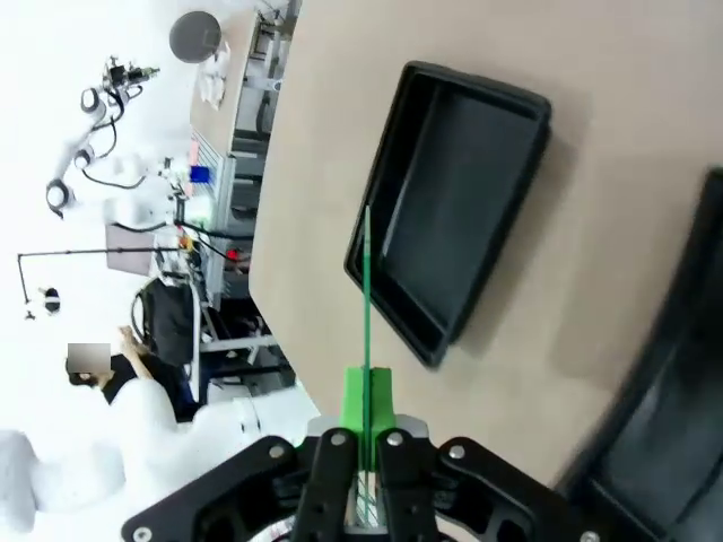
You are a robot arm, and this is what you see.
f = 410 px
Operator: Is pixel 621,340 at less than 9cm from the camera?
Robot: No
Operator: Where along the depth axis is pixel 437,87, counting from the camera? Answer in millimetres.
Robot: Its depth is about 284mm.
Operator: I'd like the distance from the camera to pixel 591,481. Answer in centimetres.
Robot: 18cm from the camera.
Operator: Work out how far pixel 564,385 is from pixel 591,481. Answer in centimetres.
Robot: The distance is about 6cm.
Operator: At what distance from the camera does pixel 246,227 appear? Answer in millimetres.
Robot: Estimated at 1647mm.
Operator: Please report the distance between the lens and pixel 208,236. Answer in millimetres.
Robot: 1574mm.
